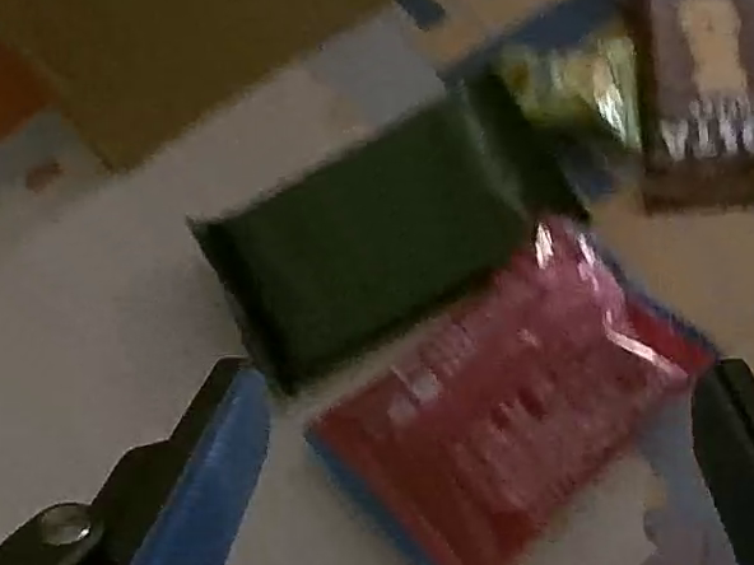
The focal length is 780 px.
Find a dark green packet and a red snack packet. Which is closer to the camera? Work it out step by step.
Dark green packet: pixel (364, 246), depth ~ 18.6 cm
Red snack packet: pixel (535, 383), depth ~ 16.1 cm
Compare the depths: 16.1 < 18.6
Answer: red snack packet
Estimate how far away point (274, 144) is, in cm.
22.1
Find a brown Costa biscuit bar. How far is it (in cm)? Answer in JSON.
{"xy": [712, 73], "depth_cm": 20.9}
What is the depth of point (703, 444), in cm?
10.7
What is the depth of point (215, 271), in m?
0.18
